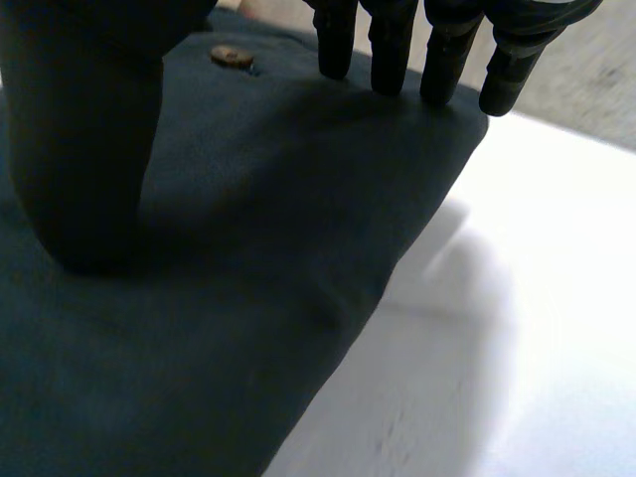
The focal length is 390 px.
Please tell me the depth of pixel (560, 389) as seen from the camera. Around 0.139 metres.
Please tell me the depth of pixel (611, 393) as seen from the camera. Around 0.141 metres.
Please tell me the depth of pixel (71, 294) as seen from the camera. Around 0.096 metres.
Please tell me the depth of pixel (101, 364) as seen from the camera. Around 0.084 metres.
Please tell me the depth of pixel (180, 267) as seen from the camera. Around 0.103 metres.
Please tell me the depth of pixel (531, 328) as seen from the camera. Around 0.163 metres.
